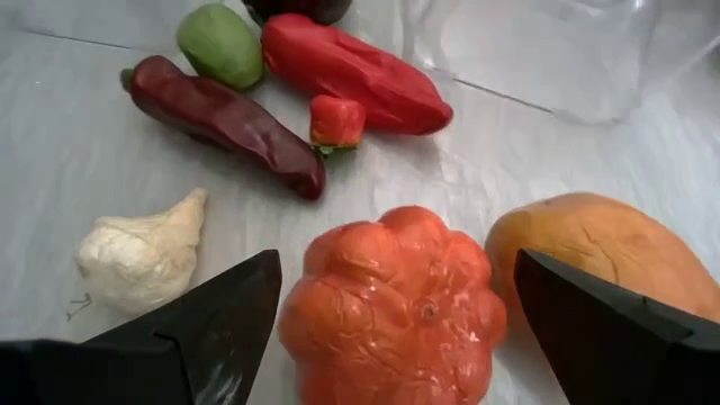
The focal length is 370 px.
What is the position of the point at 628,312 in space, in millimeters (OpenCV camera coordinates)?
(49, 20, 68)

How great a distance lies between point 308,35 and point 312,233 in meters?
0.114

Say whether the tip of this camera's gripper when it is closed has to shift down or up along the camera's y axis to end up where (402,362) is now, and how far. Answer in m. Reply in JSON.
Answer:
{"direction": "down", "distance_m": 0.027}

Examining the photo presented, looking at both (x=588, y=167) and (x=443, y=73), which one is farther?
(x=443, y=73)

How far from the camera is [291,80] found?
0.219 metres

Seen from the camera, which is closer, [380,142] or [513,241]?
[513,241]

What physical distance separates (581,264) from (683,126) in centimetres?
16.2

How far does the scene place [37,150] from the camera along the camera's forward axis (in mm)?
216

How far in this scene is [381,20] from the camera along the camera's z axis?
0.261 meters

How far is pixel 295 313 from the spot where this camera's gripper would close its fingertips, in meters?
0.036

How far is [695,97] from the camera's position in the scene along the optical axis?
0.224 metres

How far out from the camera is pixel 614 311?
0.227ft

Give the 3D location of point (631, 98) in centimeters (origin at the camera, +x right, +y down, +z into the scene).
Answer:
(16.6, -6.6, 22.4)

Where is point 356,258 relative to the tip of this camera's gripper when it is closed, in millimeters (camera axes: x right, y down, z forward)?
(-13, -2, 4)

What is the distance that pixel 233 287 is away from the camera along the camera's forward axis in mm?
79

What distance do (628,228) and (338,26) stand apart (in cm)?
21.9

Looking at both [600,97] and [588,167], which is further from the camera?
[600,97]

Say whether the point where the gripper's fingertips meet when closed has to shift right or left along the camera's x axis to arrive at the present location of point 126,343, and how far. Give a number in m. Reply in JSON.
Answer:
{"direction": "left", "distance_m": 0.048}

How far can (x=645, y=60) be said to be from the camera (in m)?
0.239

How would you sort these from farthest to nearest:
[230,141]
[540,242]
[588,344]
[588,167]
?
[588,167]
[230,141]
[540,242]
[588,344]

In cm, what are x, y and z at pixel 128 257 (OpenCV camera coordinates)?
(-9.2, 2.1, 14.2)

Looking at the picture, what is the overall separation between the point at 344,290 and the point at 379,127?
0.120 meters

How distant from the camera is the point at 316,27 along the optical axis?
0.213m

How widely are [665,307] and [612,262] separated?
0.055m

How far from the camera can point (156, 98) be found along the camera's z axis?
0.191 metres

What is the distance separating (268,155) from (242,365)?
0.384 feet

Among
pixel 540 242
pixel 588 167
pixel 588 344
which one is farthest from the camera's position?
pixel 588 167
